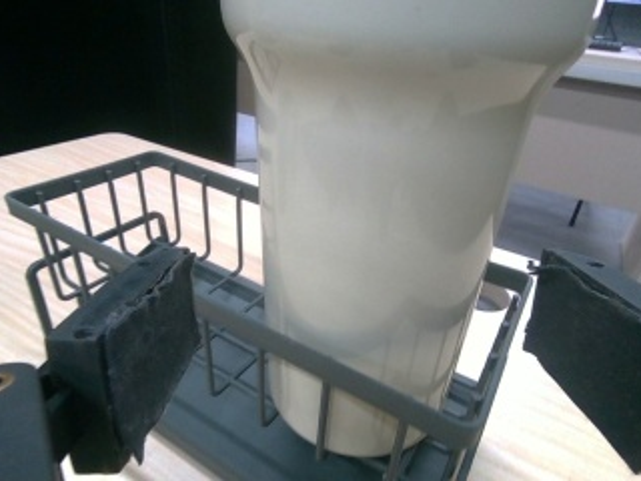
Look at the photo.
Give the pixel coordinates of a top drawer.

not in view

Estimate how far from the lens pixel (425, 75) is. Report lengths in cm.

around 9 cm

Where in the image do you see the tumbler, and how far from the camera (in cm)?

(381, 211), 11 cm

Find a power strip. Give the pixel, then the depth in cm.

no power strip visible

